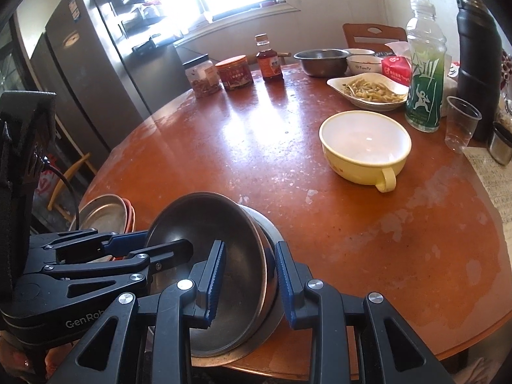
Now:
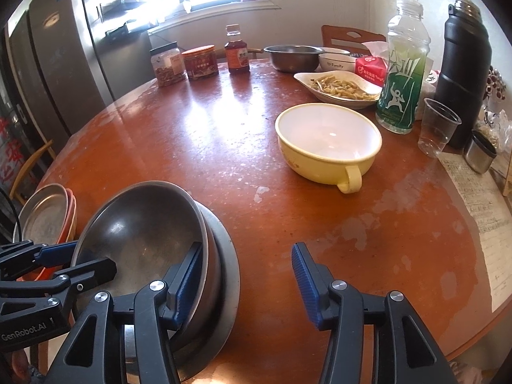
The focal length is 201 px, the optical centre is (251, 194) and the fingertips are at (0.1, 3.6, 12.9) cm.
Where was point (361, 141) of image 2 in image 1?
[394, 144]
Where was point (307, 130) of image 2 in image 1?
[346, 137]
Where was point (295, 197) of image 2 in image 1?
[340, 197]
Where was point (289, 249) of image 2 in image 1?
[338, 242]
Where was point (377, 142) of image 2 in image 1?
[407, 145]
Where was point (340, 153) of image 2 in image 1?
[376, 156]
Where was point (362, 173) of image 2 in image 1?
[396, 174]
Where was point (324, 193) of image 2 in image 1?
[364, 193]
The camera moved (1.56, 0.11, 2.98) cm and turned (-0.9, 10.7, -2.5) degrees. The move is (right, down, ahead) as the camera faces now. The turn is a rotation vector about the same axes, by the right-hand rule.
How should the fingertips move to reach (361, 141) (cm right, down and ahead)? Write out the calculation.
Match in image 1: (394, 144)
Lens distortion: too large to triangulate
Depth ≈ 19.4 cm
Right of the camera ≈ 12.2 cm
Down from the camera ≈ -5.9 cm
From the fingertips = (right, down, depth) - fingertips = (12.2, -5.9, 19.4) - (0.1, 3.6, 12.9) = (12.1, -9.5, 6.5) cm
Between the fingers? no
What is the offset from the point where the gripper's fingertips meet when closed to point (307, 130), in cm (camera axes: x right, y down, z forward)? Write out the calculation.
Match in image 1: (346, 137)
Lens distortion: too large to triangulate
Depth ≈ 22.4 cm
Right of the camera ≈ 6.6 cm
Down from the camera ≈ -7.6 cm
From the fingertips = (right, down, depth) - fingertips = (6.6, -7.6, 22.4) - (0.1, 3.6, 12.9) = (6.5, -11.2, 9.5) cm
Between the fingers? no
